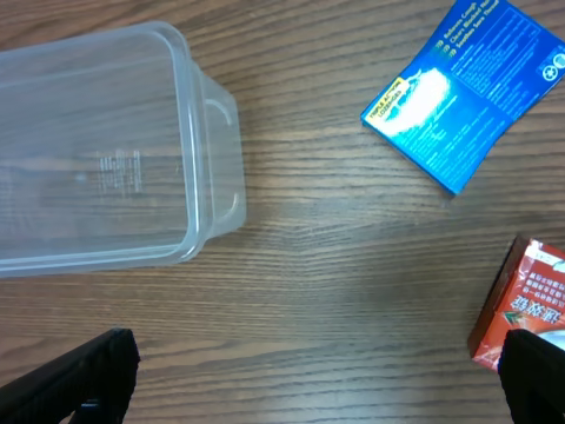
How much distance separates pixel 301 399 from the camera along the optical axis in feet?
0.976

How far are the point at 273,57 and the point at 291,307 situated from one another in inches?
7.67

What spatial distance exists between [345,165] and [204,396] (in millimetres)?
221

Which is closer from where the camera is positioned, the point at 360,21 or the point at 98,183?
the point at 360,21

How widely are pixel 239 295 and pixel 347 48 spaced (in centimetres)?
20.7

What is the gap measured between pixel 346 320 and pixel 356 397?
2.31 inches

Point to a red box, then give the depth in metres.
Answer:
[558, 312], 0.215 metres

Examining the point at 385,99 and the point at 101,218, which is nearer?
the point at 385,99

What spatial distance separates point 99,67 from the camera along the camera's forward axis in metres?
0.261

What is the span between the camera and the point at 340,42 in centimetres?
28.1

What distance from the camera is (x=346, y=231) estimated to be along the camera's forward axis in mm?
284

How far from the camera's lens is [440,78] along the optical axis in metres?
0.232

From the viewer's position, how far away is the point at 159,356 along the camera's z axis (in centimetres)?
33.2

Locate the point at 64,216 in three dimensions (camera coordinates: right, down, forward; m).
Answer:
(-0.193, 0.004, 0.354)

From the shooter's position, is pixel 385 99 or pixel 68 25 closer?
pixel 385 99

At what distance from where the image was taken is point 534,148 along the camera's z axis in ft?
0.808

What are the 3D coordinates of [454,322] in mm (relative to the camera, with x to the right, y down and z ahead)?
(124, 79, 264)

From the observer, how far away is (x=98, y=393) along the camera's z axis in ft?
0.277

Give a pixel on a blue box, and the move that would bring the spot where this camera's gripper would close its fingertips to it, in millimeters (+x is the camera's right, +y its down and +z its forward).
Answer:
(471,87), offset (110, -112, 133)
